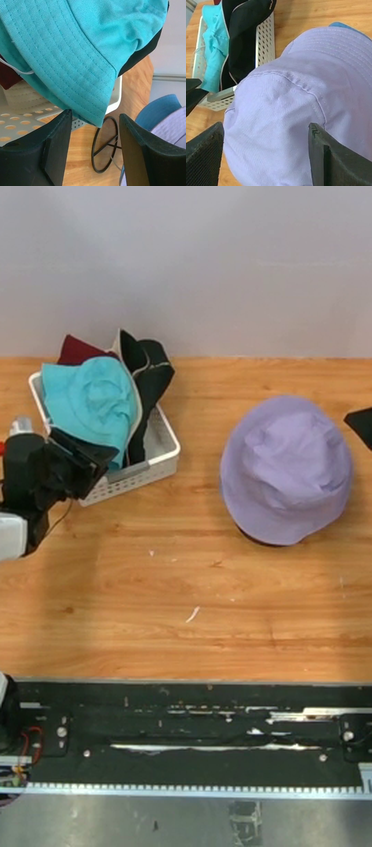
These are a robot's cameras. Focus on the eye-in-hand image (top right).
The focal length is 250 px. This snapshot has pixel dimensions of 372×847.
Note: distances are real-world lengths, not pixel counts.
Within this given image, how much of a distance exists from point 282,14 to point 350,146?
0.496 metres

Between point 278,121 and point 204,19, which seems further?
point 204,19

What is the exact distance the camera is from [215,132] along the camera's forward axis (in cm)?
12.5

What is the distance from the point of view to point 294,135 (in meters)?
0.220

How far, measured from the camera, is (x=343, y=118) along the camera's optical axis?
0.227 meters

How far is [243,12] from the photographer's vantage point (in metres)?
0.515

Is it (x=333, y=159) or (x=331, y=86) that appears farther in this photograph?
(x=331, y=86)

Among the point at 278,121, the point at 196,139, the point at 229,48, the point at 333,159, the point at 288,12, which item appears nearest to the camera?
the point at 333,159

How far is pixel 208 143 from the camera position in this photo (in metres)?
0.114

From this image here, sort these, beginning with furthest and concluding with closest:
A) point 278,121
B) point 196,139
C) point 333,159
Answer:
point 278,121 → point 196,139 → point 333,159

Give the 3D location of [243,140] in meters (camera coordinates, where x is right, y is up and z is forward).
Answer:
(-0.036, -0.049, 0.255)

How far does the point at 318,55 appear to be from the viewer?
0.920 ft

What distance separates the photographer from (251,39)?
55.2cm

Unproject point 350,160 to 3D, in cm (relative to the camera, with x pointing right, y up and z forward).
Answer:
(2.5, -2.4, 8.9)

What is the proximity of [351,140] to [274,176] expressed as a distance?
8.0cm

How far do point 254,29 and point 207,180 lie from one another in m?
0.472

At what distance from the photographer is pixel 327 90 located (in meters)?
0.225

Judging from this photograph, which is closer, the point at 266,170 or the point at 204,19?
the point at 266,170

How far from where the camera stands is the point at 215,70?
55.8 centimetres

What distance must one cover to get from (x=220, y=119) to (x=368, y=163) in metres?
0.579

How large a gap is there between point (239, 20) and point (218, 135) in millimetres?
424

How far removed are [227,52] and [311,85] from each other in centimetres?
35.7

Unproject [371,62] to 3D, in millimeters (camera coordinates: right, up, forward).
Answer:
(106, 36, 288)
